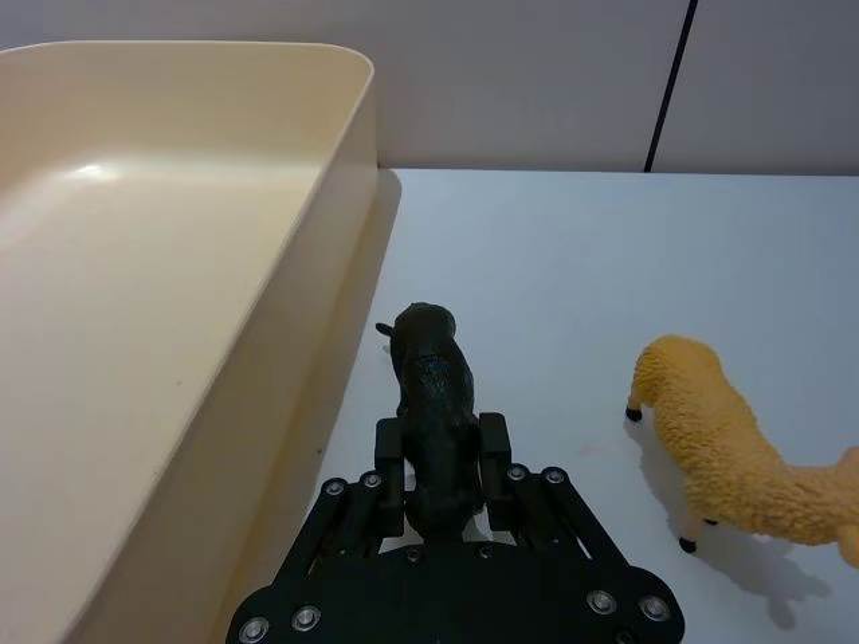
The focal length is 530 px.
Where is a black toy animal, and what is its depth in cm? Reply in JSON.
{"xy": [430, 364], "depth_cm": 17.4}
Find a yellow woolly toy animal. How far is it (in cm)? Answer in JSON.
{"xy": [725, 455], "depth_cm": 14.6}
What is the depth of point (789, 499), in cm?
13.0
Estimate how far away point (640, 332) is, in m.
0.249
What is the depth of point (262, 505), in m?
0.186
